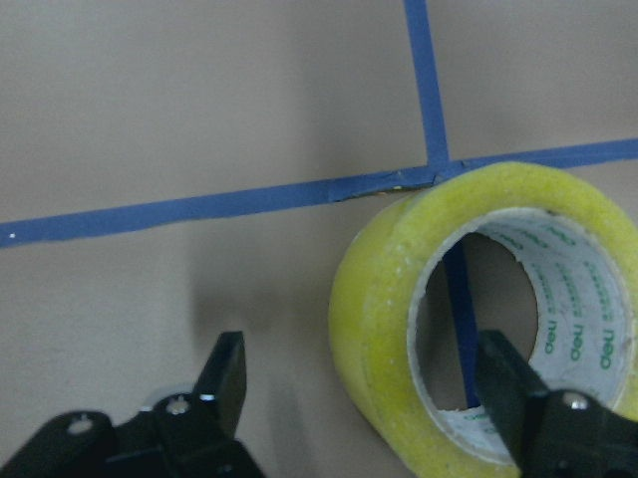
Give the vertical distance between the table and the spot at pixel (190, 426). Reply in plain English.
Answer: Its height is 8.3 cm.
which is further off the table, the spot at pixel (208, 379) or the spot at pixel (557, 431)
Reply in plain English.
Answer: The spot at pixel (557, 431) is higher.
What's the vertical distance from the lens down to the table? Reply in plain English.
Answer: The camera is at 18.7 cm.
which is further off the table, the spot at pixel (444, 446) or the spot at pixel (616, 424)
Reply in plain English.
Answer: The spot at pixel (616, 424) is higher.
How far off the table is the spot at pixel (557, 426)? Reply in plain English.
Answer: It's 9.3 cm up.
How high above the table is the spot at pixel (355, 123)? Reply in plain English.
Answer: Its height is 0.0 cm.
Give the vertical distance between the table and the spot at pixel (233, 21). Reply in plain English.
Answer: It's 0.0 cm up.
